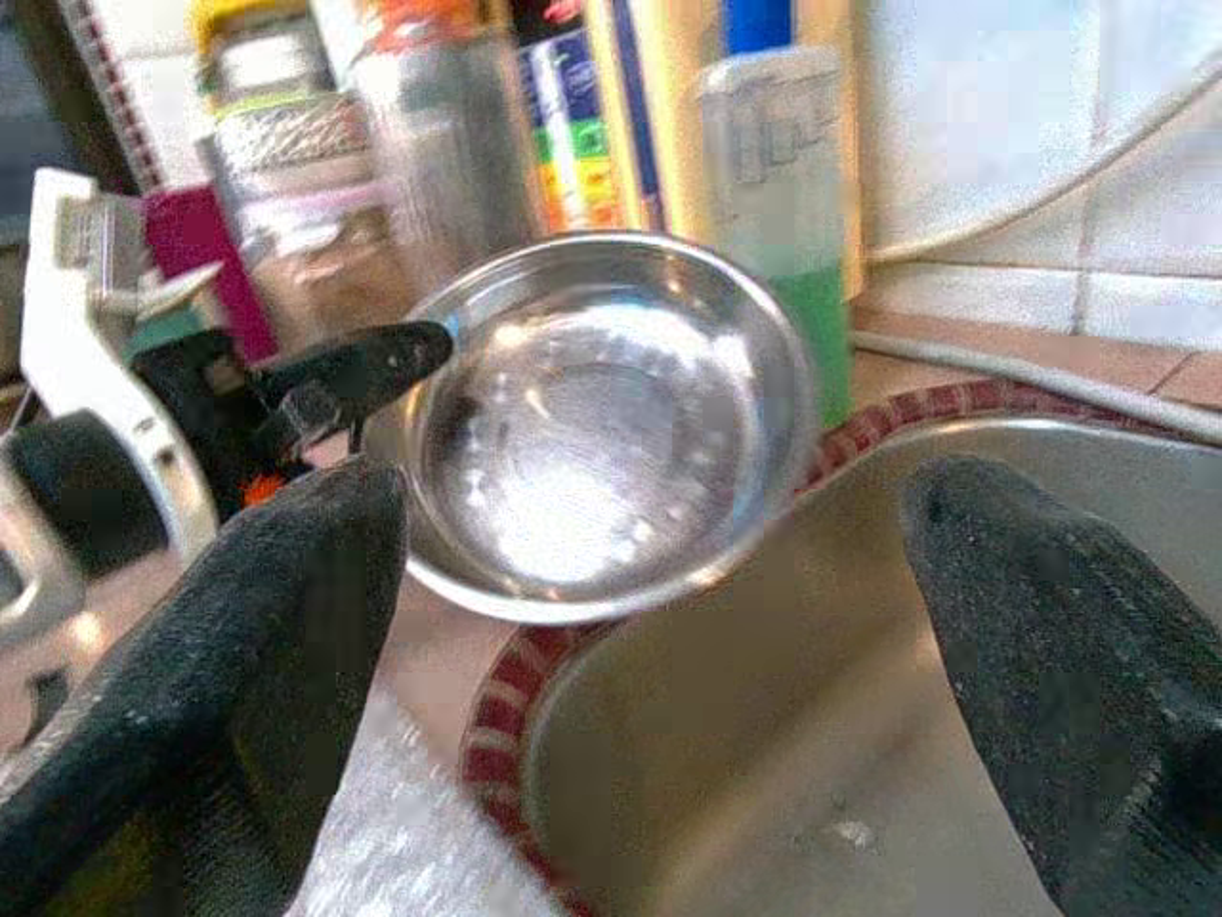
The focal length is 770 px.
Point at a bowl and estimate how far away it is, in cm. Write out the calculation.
Location: (602, 438)
Edge pixels: (398, 444), (815, 407)
Apparent size = sqrt((815 - 398)^2 + (444 - 407)^2) = 419 px
True size ≈ 14.7 cm
Depth = focal length * true size / apparent size = 770 * 14.7 / 419 = 27.0 cm
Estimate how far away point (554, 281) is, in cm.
30.1
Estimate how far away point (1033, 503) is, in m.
0.078
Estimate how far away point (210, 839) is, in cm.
5.7
